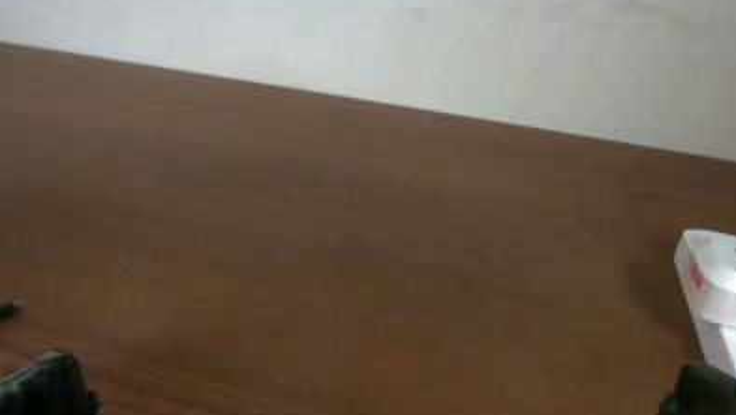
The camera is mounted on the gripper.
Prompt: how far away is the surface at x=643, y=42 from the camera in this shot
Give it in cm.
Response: Approximately 54.2 cm.

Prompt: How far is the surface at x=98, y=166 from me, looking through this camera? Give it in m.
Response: The camera is 0.483 m from the surface at x=98, y=166.

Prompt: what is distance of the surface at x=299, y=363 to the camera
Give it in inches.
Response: Looks like 13.0 in.

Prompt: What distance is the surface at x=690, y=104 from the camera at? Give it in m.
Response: About 0.562 m.

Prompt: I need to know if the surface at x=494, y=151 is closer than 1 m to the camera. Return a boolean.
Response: true

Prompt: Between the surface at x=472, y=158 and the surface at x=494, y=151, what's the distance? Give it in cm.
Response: It comes to 2.9 cm.

